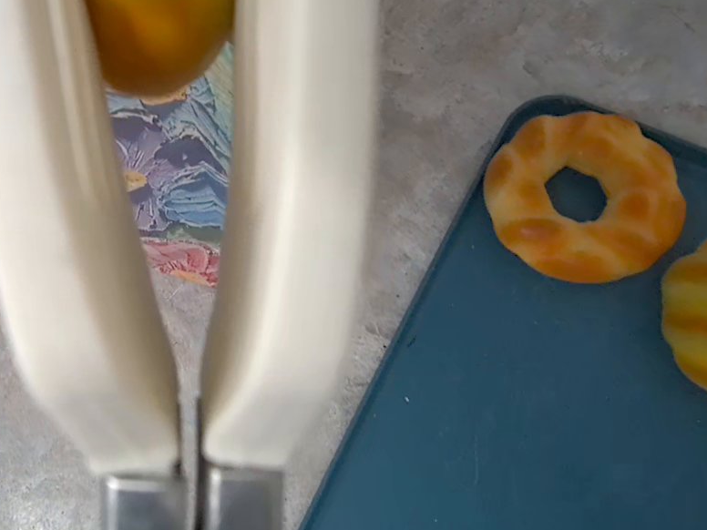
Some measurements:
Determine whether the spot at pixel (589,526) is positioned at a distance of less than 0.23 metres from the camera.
No.

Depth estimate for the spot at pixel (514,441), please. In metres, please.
Roughly 0.405 metres.

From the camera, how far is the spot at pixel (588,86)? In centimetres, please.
Estimated at 47.4 centimetres.

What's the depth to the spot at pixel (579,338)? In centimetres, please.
Around 42.4 centimetres.

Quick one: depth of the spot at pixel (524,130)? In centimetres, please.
43.6 centimetres from the camera.

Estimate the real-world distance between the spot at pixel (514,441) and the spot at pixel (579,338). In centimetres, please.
Close to 7.1 centimetres.

